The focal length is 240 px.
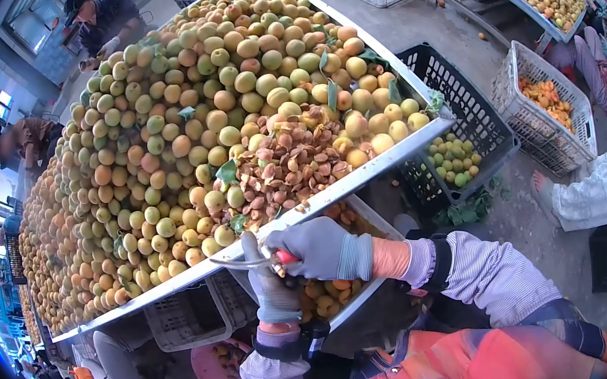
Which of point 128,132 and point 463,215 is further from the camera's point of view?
point 463,215

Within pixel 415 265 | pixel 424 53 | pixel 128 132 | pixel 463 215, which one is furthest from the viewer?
pixel 463 215

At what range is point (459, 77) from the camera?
22.53 inches

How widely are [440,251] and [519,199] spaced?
904 millimetres

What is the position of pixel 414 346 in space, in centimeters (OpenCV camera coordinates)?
(18.9, 27.9, 30.8)

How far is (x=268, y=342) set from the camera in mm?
266

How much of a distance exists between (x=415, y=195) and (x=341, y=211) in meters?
0.32

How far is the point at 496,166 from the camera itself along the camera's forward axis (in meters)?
0.47

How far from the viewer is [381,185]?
2.660 ft

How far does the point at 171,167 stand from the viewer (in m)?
0.45

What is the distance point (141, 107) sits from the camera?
0.38 metres

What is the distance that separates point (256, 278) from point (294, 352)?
12.7 centimetres

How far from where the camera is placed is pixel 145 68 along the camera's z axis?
381 millimetres

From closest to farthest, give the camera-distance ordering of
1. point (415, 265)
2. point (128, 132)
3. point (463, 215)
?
point (415, 265) < point (128, 132) < point (463, 215)

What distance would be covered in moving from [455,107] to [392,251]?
71.7cm

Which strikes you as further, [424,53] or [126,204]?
[424,53]

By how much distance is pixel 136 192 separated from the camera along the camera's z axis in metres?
0.43

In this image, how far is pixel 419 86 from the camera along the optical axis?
0.37m

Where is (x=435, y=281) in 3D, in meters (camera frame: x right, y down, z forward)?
(0.161, 0.116, 0.240)

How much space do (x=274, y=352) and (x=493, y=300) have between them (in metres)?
0.29

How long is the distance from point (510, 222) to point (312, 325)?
0.93 metres

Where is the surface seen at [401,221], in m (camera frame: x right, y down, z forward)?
(0.325, 0.110, 0.728)

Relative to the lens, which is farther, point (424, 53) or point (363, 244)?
point (424, 53)
